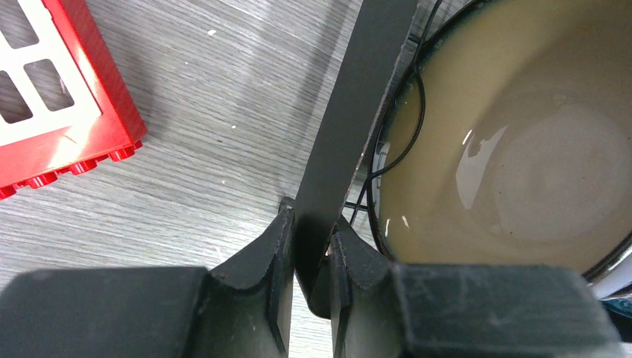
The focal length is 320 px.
The photo places the cream-lined bowl near <514, 142> at a depth of 0.21 m.
Looking at the spot at pixel <312, 248> and the spot at pixel <612, 245>, what sits nearer the lens is the spot at pixel <312, 248>.
The distance of the cream-lined bowl near <514, 142> from the spot at pixel <144, 192> is about 0.22 m.
Seen from the camera, the spot at pixel <623, 164> lies at a depth of 0.22 m.
Between the spot at pixel <454, 221> and the spot at pixel <457, 16>, the one more in the foreground is the spot at pixel <457, 16>.
From the viewpoint of this photo, the spot at pixel <144, 192> is 0.16 m away.
The estimated distance from the spot at pixel <454, 221> to the spot at pixel <612, 245> is 0.14 m.
